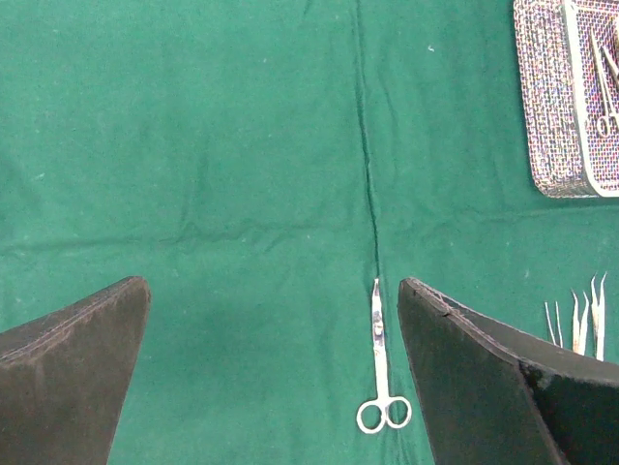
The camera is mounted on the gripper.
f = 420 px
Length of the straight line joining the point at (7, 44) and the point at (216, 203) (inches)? Around 7.3 in.
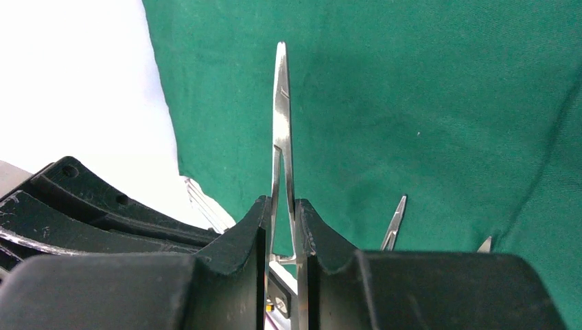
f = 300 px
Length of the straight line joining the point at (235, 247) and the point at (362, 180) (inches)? Around 7.1 in.
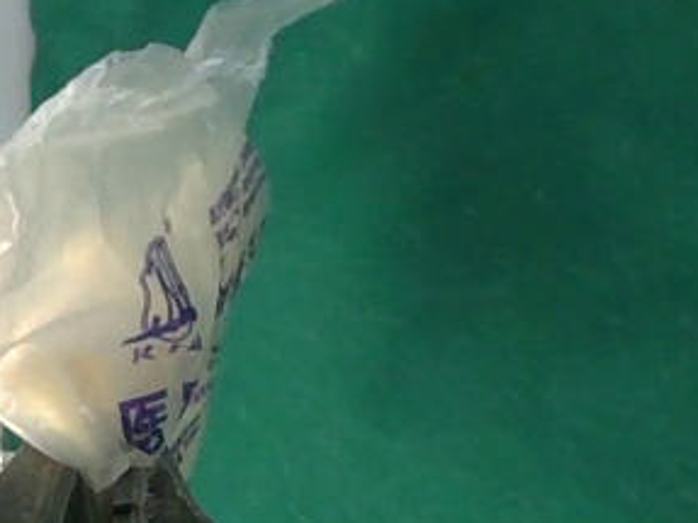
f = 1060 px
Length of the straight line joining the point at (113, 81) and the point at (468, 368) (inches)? Around 4.9 in.
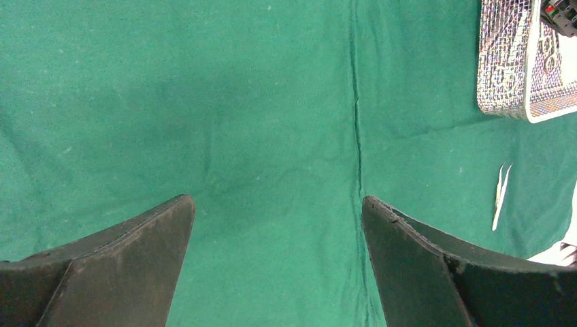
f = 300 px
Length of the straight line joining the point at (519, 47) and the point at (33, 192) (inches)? Around 19.7 in.
